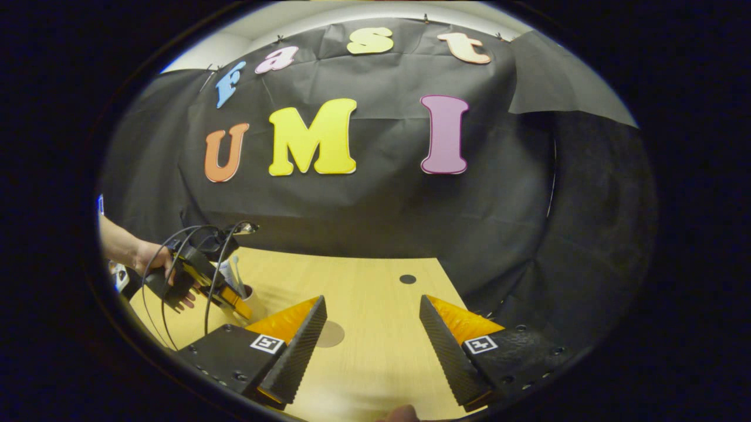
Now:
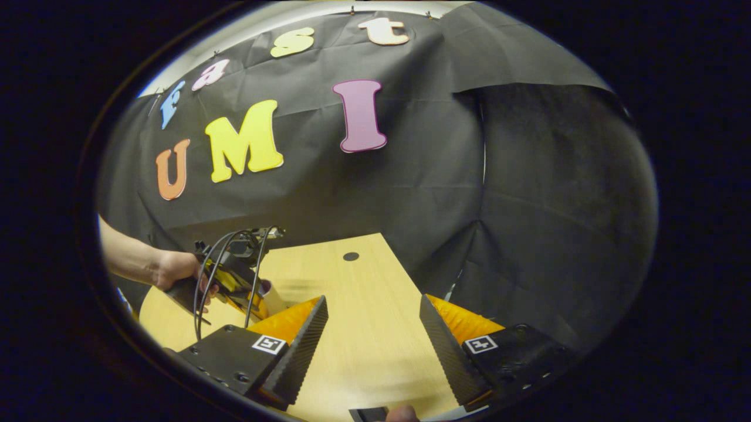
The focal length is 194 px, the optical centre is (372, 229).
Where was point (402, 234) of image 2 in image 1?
[460, 263]
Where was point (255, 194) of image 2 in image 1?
[317, 197]
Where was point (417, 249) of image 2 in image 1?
[471, 279]
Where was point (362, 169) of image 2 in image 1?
[438, 191]
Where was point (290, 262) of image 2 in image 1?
[342, 276]
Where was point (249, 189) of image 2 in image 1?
[311, 190]
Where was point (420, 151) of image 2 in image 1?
[494, 182]
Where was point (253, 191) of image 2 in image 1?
[314, 194]
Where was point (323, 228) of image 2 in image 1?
[384, 246]
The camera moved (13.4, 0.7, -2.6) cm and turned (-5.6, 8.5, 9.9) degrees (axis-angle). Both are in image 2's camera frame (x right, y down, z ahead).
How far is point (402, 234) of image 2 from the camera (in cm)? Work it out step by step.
Same point in image 1: (460, 263)
Lens distortion: too large to triangulate
Depth by eye ~ 78.8 cm
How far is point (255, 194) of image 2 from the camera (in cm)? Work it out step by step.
Same point in image 1: (317, 197)
Lens distortion: too large to triangulate
Depth by eye ~ 63.1 cm
